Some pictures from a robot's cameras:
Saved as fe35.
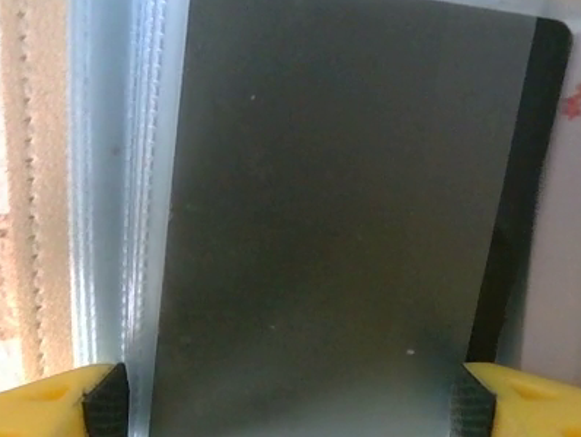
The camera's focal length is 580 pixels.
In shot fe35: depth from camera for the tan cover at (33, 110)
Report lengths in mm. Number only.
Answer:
82
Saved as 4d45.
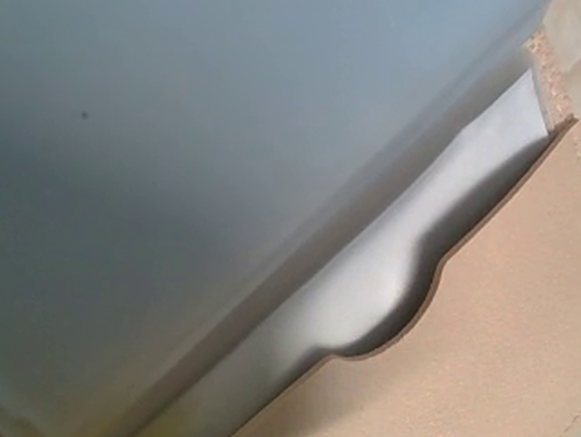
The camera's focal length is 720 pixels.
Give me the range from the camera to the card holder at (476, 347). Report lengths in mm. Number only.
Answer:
136
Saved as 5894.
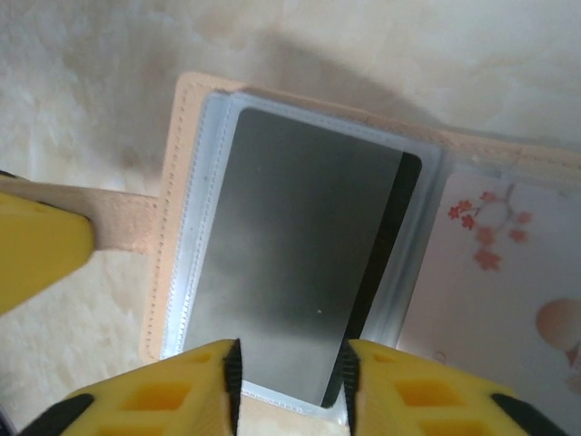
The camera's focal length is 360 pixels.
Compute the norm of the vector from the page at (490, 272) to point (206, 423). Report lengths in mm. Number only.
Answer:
76
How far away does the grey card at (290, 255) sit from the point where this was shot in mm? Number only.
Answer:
108
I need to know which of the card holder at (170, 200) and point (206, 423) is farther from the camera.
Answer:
card holder at (170, 200)
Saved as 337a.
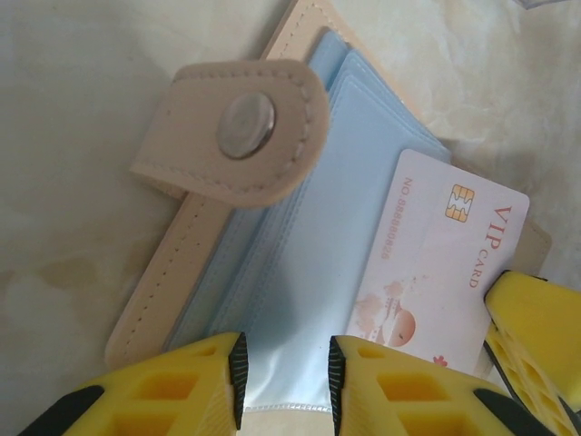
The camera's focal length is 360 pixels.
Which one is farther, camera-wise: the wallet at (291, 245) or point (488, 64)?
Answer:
point (488, 64)
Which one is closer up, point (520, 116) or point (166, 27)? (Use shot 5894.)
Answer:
point (520, 116)
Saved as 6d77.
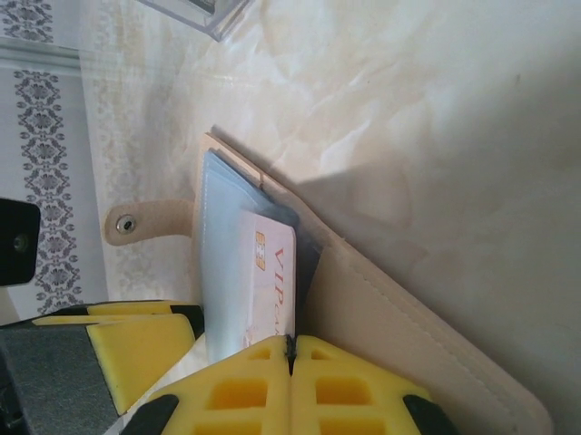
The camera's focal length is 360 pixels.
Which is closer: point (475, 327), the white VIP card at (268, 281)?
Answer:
point (475, 327)
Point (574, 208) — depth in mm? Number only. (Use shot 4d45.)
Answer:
150
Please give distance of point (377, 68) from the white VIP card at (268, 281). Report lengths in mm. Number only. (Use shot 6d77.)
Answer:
72
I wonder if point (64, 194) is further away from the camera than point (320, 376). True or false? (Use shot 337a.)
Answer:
false
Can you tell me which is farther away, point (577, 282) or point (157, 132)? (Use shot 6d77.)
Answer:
point (157, 132)
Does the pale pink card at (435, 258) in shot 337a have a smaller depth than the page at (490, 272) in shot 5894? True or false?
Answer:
false
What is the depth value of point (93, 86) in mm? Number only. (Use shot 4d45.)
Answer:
74
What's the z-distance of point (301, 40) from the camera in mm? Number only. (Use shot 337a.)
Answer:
95
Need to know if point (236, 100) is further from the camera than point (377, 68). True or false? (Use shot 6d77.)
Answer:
true
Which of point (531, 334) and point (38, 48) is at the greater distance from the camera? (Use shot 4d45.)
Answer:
point (531, 334)
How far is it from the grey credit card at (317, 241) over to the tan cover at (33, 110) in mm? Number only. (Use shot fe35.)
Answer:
46
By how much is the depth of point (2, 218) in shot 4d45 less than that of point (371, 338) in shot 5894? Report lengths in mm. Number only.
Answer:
37
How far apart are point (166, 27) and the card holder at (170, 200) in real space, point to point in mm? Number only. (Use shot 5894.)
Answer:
106
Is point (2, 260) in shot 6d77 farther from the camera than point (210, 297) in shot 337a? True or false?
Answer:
true
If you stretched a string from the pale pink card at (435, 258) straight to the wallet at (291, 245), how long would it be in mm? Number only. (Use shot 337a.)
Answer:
53
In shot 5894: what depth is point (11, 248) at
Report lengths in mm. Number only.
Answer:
96
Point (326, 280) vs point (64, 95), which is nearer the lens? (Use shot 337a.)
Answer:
point (64, 95)
